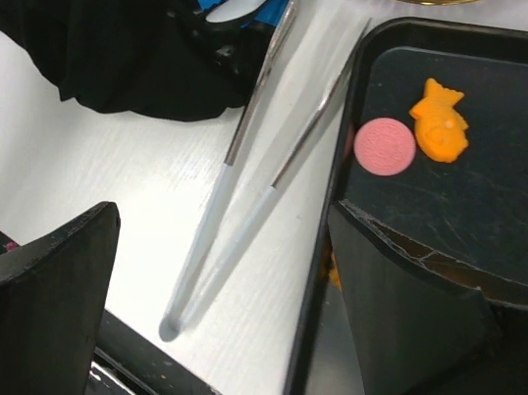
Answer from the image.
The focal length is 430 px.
[request] Looking at the picture, what's the actual width of the pink disc at (x=384, y=142)? Use centimeters.
[reply] I'd say 4.5 centimetres.
[request] Along the viewing direction, how far away is the black tray at (x=488, y=242)? Use centimeters.
[reply] The depth is 30.8 centimetres.
[request] What is the depth value of the pink disc at (x=384, y=142)? Use centimeters.
[reply] About 32.5 centimetres from the camera.
